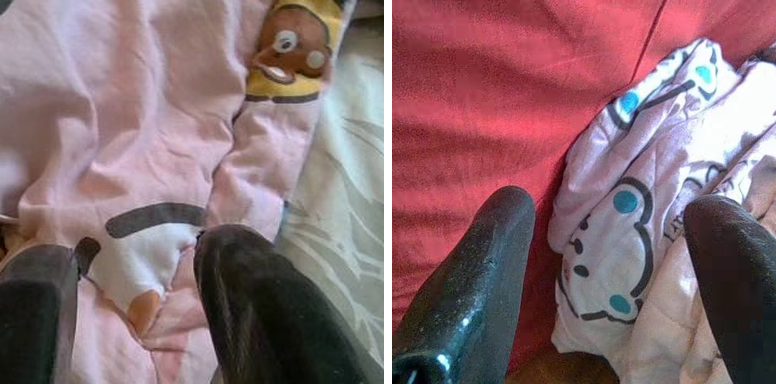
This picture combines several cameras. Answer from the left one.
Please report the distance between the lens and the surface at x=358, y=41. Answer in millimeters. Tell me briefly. From the viewpoint of this photo, the surface at x=358, y=41 is 333 mm away.
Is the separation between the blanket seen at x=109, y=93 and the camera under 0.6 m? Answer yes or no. Yes
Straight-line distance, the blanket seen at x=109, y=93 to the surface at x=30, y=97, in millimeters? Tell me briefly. As the crow flies, the blanket seen at x=109, y=93 to the surface at x=30, y=97 is 45 mm.
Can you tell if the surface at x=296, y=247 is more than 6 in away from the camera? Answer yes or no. Yes
